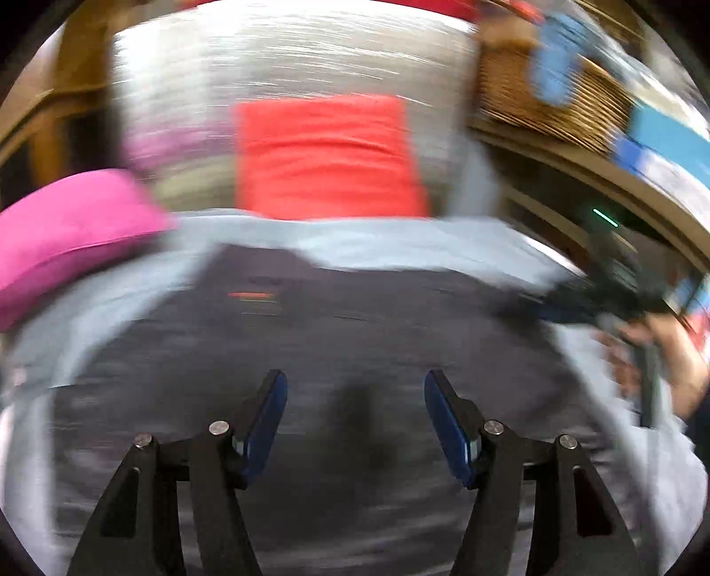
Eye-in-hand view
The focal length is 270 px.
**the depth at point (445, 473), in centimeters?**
13.5

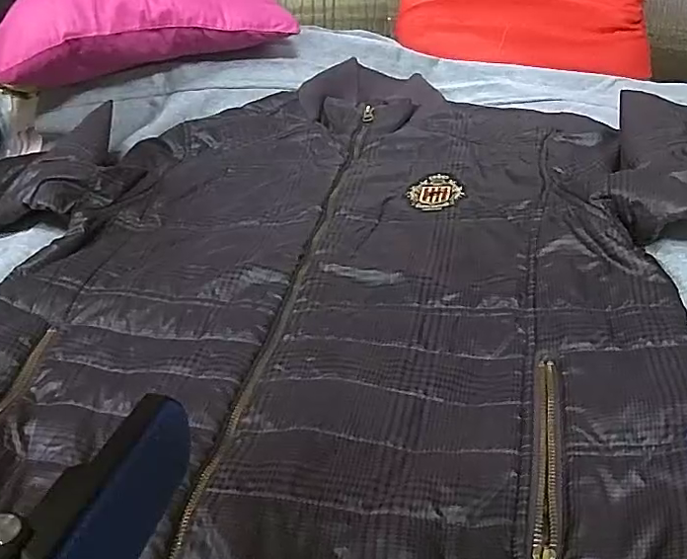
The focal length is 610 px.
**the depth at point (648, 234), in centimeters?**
38.6

